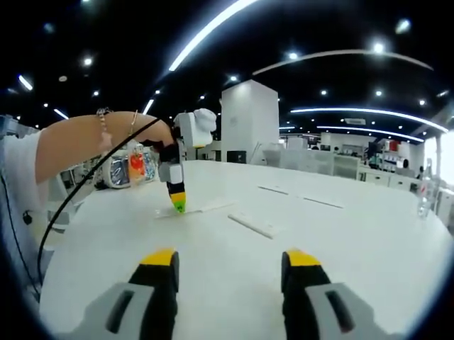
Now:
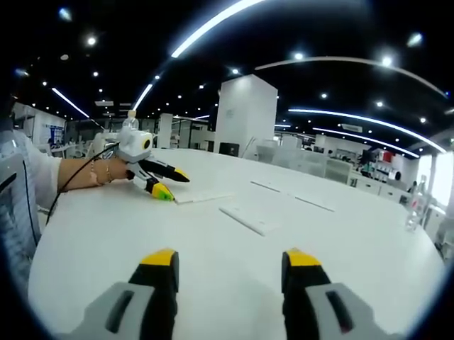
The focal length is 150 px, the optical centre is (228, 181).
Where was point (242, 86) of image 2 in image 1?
[243, 93]
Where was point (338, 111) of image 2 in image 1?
[339, 106]
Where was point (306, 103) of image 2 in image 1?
[307, 102]
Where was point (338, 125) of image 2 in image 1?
[341, 120]
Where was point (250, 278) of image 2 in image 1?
[257, 279]
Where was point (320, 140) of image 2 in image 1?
[326, 138]
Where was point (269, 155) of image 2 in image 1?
[276, 159]
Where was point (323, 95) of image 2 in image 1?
[323, 92]
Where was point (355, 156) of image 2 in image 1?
[361, 150]
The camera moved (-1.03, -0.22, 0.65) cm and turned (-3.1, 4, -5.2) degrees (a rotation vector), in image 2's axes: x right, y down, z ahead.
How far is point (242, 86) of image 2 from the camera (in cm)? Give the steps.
Match in image 1: (243, 93)
Lens distortion: too large to triangulate
Depth by eye ≈ 268.4 cm
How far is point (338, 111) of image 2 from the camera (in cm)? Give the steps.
Match in image 1: (339, 106)
Lens distortion: too large to triangulate
Depth by eye ≈ 334.4 cm
